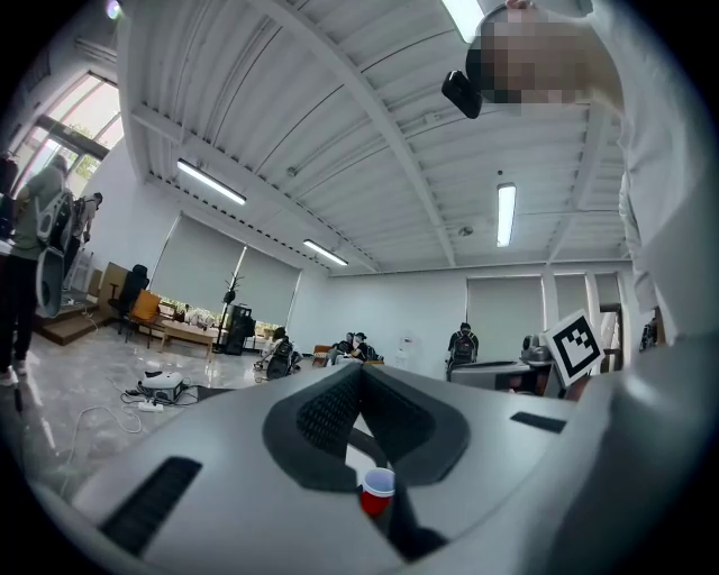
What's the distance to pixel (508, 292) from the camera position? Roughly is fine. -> approximately 275 cm
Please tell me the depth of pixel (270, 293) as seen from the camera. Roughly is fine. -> approximately 432 cm
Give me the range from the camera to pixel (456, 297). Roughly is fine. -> approximately 329 cm
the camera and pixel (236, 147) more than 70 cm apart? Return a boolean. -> true
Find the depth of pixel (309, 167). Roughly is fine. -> approximately 187 cm
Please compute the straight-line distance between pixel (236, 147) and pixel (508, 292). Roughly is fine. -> approximately 513 cm
